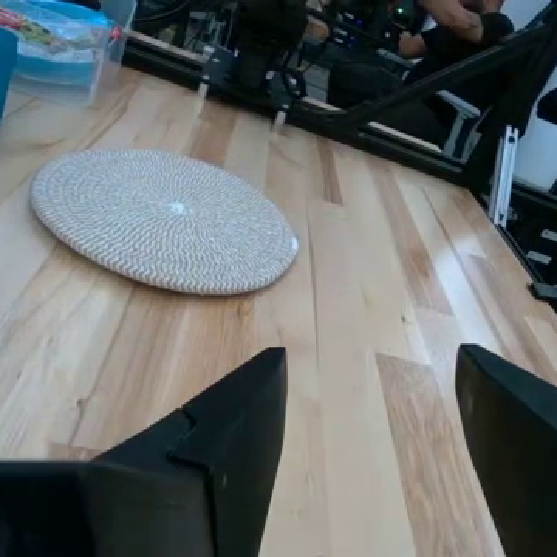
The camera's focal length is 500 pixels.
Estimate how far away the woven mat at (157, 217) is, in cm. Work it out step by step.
Real size: about 19.2 cm
Endpoints: (33, 179), (293, 259)
Size in pixels = sqrt((293 - 33)^2 + (259 - 179)^2) = 272 px
Distance from the camera = focal length * real size / size in pixels = 500 * 19.2 / 272 = 35.3 cm
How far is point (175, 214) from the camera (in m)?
0.382
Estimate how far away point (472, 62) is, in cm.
67.3
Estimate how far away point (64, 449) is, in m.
0.212
